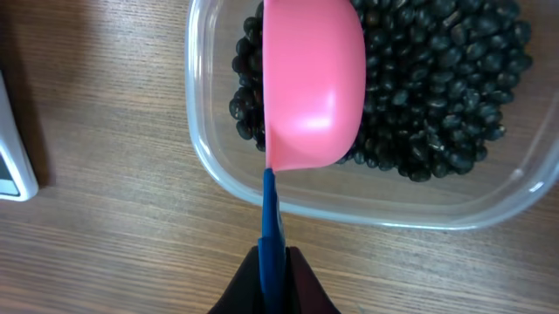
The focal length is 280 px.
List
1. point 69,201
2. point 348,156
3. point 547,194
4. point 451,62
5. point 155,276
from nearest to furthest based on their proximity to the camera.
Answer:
point 451,62 → point 348,156 → point 547,194 → point 69,201 → point 155,276

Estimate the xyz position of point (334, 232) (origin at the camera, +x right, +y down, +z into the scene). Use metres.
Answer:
(0.046, 0.061, 0.228)

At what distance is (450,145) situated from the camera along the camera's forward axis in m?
0.148

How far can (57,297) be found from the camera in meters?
0.309

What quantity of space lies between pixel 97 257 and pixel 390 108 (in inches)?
11.69

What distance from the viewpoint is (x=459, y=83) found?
137 mm

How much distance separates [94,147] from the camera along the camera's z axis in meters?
0.229

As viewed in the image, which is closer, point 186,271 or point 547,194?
point 547,194

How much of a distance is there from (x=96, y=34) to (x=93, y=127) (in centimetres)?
7.1

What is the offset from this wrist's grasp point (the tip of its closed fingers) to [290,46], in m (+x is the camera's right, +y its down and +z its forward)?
(0.005, -0.075, 0.008)

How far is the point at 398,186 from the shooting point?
20.5 cm

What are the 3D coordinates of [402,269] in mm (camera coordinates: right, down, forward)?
(104, 93, 232)

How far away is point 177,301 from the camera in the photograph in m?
0.284

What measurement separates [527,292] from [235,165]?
253 mm

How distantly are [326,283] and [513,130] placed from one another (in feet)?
0.594

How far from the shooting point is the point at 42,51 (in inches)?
8.06

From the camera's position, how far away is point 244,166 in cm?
21.7

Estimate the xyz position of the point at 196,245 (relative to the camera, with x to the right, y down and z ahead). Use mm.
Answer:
(-72, 80, 253)

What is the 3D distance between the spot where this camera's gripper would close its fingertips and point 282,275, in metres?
0.024

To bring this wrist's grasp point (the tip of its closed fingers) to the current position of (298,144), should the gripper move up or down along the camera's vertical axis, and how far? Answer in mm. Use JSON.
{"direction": "up", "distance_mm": 40}

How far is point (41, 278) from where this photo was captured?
30.1cm

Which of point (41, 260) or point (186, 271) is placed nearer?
point (186, 271)

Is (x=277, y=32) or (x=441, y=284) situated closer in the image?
(x=277, y=32)

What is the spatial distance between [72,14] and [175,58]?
0.254 feet

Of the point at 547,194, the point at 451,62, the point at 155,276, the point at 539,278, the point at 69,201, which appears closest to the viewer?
the point at 451,62

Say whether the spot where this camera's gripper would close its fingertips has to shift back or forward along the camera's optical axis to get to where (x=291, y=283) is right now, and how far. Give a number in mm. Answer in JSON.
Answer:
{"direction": "back", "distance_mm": 26}

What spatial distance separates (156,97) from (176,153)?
45 millimetres
